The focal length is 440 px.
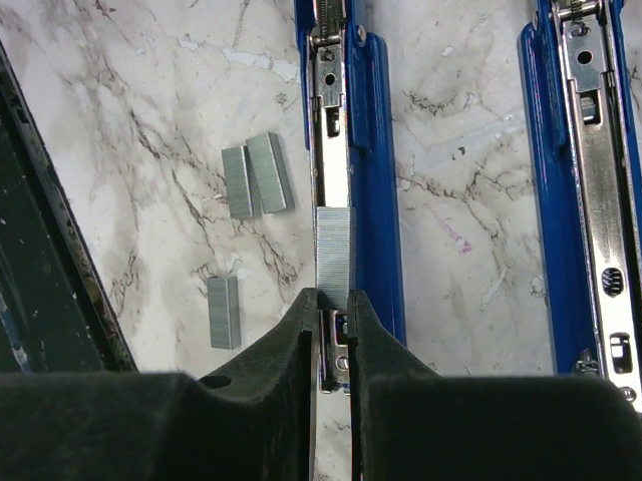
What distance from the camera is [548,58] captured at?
137mm

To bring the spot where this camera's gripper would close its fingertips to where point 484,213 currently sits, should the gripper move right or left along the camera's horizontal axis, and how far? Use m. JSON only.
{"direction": "right", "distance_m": 0.059}

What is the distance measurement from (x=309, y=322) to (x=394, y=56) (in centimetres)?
12.2

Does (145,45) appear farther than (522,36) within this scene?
Yes

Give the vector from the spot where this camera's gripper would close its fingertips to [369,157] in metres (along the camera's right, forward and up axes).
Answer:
(0.014, 0.025, 0.053)

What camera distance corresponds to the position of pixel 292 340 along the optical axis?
0.10m

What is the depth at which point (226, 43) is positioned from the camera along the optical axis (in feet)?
0.68

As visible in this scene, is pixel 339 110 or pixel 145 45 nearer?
pixel 339 110

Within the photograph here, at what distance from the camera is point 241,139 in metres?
0.21

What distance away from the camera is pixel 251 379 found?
0.07 meters

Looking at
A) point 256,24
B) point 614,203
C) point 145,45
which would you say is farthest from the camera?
point 145,45

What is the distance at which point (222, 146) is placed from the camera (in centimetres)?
21.5

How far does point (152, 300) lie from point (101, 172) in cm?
7.6

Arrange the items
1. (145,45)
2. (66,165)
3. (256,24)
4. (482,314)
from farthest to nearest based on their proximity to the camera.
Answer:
(66,165) > (145,45) > (256,24) > (482,314)

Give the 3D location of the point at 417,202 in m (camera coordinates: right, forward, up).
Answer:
(0.041, 0.180, 0.016)

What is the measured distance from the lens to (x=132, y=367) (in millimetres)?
256

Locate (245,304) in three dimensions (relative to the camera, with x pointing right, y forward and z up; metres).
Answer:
(-0.037, 0.220, -0.032)

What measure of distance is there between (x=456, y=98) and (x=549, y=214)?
0.06 m

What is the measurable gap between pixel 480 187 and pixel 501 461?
154mm

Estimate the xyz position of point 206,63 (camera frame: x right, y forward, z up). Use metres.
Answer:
(-0.055, 0.213, 0.085)

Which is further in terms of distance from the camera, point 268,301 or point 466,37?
point 268,301

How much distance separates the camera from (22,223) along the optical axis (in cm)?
27.9

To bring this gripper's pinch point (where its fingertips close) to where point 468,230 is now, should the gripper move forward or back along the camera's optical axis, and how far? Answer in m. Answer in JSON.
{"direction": "forward", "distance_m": 0.024}

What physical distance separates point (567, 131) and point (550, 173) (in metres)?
0.02

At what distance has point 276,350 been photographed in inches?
3.61

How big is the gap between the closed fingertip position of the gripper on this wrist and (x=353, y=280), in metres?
0.008
